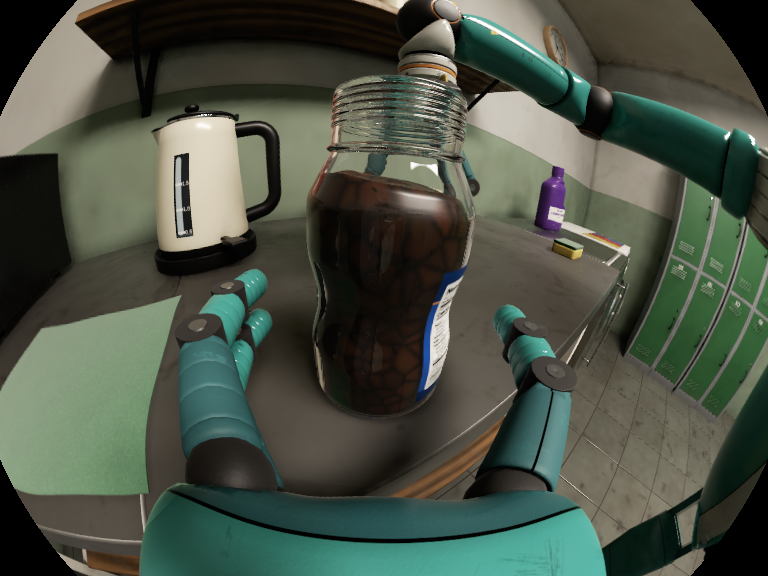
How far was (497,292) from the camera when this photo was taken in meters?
0.294

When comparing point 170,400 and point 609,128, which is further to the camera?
point 609,128

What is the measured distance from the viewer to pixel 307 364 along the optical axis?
0.166 meters

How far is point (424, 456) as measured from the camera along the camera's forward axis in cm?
11.1

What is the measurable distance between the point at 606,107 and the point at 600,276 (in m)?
0.352

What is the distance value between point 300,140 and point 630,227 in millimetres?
2598

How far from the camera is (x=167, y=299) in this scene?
0.695 ft

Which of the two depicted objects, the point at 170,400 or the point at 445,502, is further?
the point at 170,400

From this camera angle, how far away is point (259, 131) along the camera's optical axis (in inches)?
11.87

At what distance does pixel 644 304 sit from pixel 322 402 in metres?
2.741

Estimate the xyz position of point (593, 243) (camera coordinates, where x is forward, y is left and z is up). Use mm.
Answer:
(868, -956, 203)

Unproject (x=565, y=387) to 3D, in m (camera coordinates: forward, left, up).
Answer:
(0.065, -0.060, -0.033)

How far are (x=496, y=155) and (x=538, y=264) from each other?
2.291ft

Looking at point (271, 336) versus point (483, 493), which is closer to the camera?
point (483, 493)

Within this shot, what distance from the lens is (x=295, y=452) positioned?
10.6 centimetres

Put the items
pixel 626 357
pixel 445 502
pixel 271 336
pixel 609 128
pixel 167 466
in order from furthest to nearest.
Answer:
pixel 626 357
pixel 609 128
pixel 271 336
pixel 167 466
pixel 445 502

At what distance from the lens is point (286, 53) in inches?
14.99

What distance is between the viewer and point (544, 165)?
1.109 metres

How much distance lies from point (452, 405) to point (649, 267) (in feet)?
8.598

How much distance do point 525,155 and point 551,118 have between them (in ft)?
1.382

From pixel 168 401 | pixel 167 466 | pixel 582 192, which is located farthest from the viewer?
pixel 582 192

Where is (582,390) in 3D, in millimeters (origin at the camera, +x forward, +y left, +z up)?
(1142, -1230, -635)

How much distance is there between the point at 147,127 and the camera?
11.51 inches
